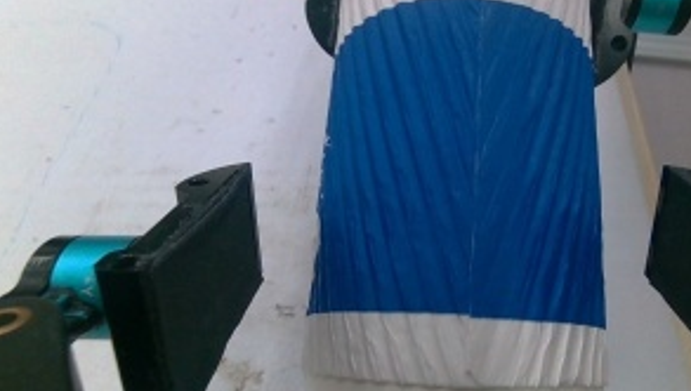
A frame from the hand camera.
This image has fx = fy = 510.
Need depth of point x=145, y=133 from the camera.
0.291 m or so.
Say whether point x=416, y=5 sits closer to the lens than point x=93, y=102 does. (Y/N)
Y
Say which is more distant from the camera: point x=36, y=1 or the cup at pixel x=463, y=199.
Point x=36, y=1, it's more distant.
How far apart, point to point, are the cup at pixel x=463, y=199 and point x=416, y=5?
Around 0.042 m.
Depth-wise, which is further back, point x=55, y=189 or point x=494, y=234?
It's point x=55, y=189.
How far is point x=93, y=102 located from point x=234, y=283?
Around 0.258 m.
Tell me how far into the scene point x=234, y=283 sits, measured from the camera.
Roughly 0.093 m.
